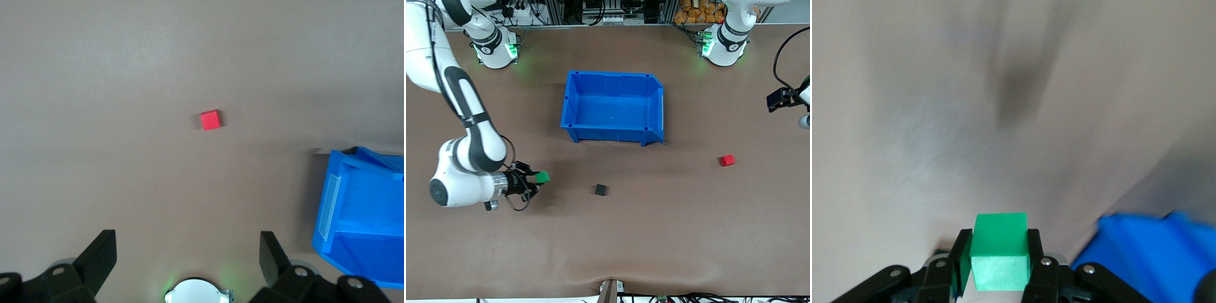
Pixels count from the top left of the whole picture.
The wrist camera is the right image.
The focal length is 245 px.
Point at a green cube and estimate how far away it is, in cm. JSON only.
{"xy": [999, 250], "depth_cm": 14.7}
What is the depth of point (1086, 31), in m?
0.205
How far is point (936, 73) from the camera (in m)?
0.207
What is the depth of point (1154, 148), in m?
0.299
